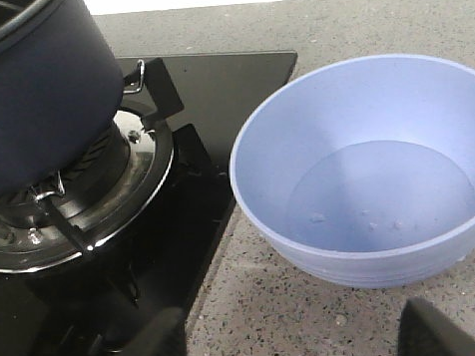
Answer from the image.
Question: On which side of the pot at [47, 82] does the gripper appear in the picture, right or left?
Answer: right

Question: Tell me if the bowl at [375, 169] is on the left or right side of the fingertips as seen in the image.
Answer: right

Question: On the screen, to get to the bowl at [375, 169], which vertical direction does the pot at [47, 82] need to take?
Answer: down

